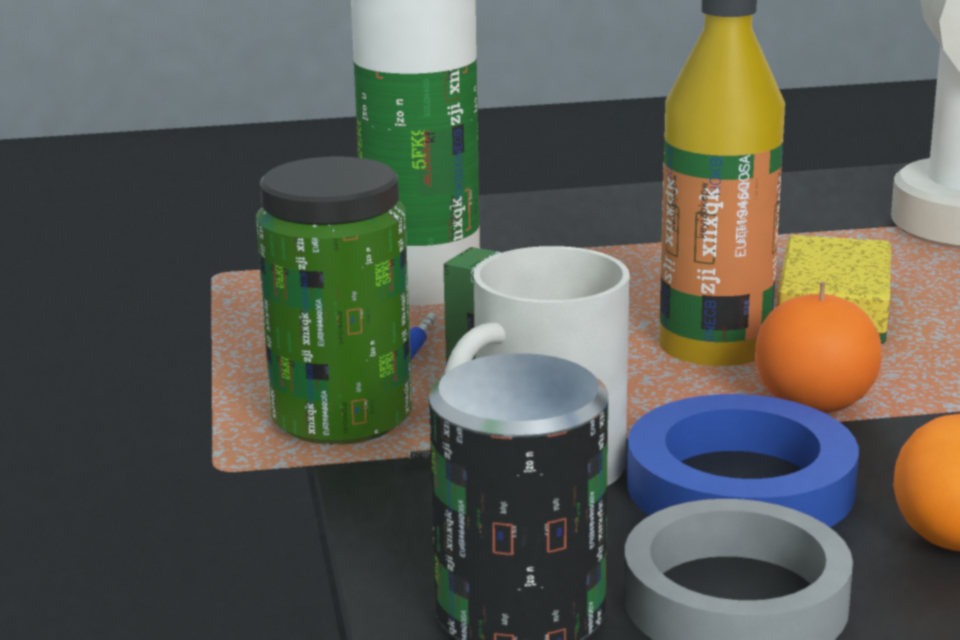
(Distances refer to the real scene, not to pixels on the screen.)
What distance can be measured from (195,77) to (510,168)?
90.5cm

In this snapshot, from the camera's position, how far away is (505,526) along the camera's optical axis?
67.7cm

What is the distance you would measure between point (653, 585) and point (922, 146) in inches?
141.25

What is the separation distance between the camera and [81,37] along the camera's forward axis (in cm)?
423.6

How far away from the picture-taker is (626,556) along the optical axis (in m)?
0.733

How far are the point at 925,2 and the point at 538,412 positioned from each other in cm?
60.9

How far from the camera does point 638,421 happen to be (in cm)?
85.4

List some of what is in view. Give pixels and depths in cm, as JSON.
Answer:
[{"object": "jar", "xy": [335, 299], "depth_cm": 85.0}]

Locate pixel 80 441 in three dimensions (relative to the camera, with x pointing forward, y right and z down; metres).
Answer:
(2.709, -0.643, 0.196)

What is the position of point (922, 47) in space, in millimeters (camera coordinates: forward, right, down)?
(4653, 1223, -753)

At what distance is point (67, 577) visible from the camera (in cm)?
232.5

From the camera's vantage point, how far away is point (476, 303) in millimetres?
822

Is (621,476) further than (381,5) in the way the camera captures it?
No

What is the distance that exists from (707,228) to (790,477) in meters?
0.193

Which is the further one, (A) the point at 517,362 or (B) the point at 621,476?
(B) the point at 621,476

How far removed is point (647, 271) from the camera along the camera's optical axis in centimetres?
111.4

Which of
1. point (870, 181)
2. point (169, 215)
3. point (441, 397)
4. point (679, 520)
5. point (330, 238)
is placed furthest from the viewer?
point (169, 215)

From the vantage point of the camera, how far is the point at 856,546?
2.572 feet
